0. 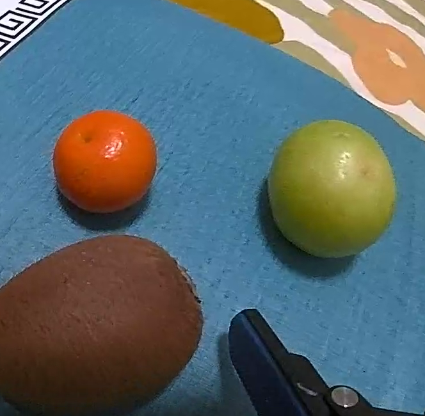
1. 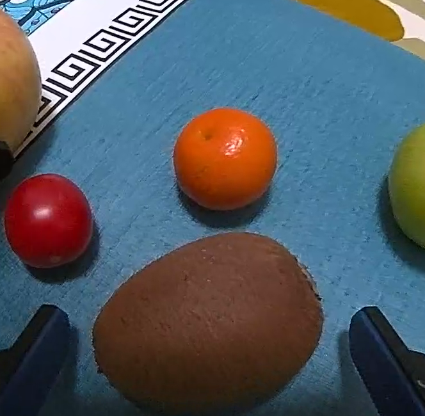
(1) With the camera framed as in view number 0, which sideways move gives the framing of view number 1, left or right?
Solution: left
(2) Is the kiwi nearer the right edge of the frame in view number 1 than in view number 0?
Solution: yes
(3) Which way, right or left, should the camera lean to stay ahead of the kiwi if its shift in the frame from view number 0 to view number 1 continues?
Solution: right
